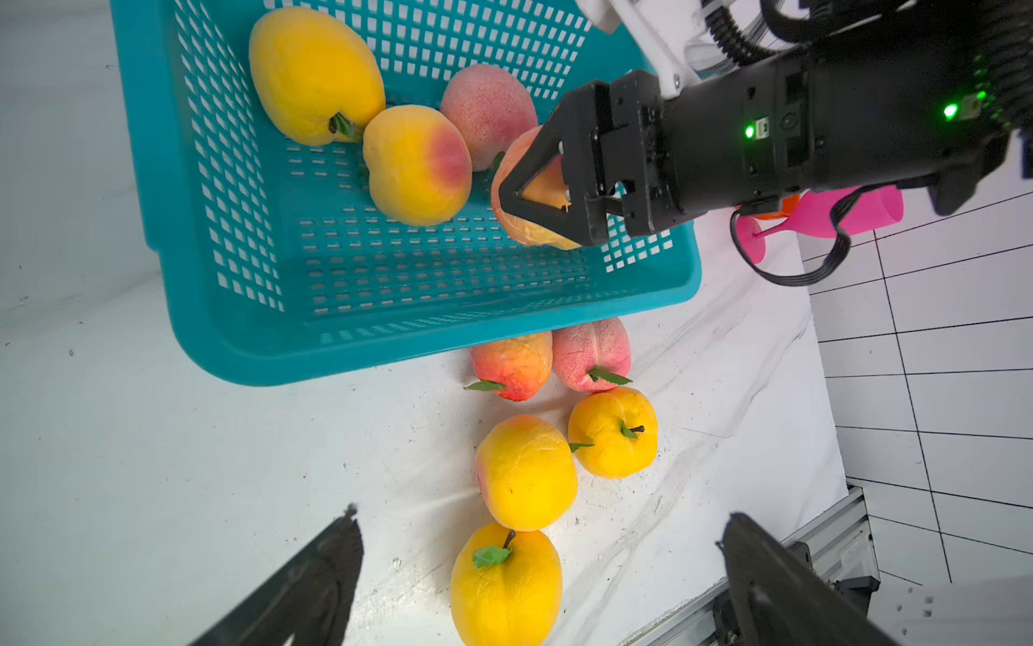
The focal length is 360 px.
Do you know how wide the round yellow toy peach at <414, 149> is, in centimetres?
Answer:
7.1
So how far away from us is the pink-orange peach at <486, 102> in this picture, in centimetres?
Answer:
27.9
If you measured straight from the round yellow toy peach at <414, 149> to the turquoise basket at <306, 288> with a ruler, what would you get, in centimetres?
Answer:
12.1
